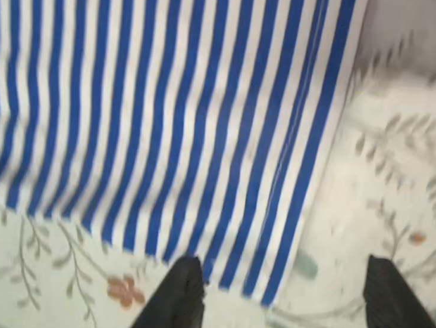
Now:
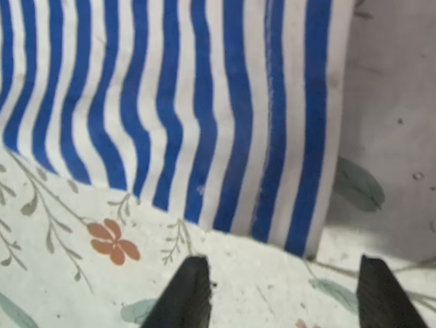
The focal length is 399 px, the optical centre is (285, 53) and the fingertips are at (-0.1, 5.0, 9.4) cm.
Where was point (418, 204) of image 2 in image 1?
[336, 277]
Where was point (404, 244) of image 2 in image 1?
[325, 300]
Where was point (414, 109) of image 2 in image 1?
[340, 224]
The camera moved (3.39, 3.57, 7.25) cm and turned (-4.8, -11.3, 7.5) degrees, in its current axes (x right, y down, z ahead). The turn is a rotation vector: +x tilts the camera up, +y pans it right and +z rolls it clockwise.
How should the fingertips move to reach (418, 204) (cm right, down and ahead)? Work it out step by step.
Match in image 1: (336, 277)
Lens distortion: small, but non-square pixels can throw off triangulation
Estimated depth ≈ 9.7 cm
Right of the camera ≈ 3.3 cm
Down from the camera ≈ 3.5 cm
Offset = (right, down, depth) − fingertips = (3.3, 3.5, 9.7) − (-0.1, 5.0, 9.4) = (3.4, -1.5, 0.3) cm
Between the fingers? maybe
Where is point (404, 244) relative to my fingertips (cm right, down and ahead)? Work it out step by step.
Match in image 1: (325, 300)
Lens distortion: small, but non-square pixels can throw off triangulation
Estimated depth ≈ 10.2 cm
Right of the camera ≈ 3.1 cm
Down from the camera ≈ 4.6 cm
Offset = (right, down, depth) − fingertips = (3.1, 4.6, 10.2) − (-0.1, 5.0, 9.4) = (3.2, -0.4, 0.8) cm
Between the fingers? maybe
